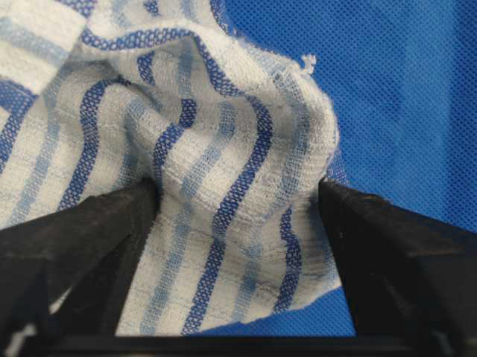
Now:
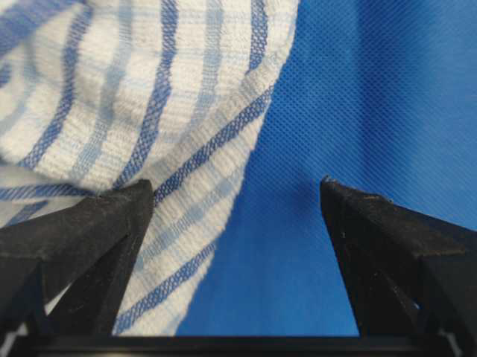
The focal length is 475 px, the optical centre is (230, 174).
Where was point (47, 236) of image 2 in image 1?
on the gripper
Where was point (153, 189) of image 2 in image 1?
moved
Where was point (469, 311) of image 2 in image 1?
on the gripper
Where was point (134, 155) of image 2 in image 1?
moved
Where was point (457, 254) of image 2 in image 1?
on the gripper
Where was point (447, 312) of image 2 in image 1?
on the gripper
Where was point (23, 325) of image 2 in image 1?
on the gripper
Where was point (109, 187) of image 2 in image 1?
moved
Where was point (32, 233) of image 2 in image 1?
on the gripper
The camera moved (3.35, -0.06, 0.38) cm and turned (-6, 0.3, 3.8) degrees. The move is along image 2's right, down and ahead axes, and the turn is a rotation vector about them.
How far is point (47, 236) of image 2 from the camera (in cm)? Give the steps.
Match in image 1: it moves with the camera, so can't triangulate
Depth ≈ 10.5 cm
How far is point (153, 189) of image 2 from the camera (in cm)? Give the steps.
Match in image 1: it moved, so can't triangulate
Depth ≈ 16.5 cm
